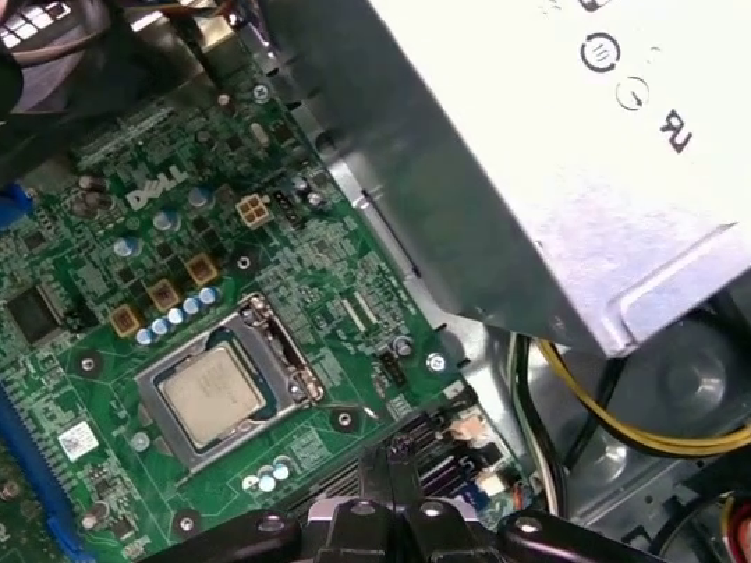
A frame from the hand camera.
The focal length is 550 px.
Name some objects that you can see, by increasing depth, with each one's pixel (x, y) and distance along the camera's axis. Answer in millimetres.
black cable: [521, 346]; 213 mm
silver cpu processor: [236, 379]; 218 mm
black cable: [661, 544]; 219 mm
black cable: [610, 376]; 232 mm

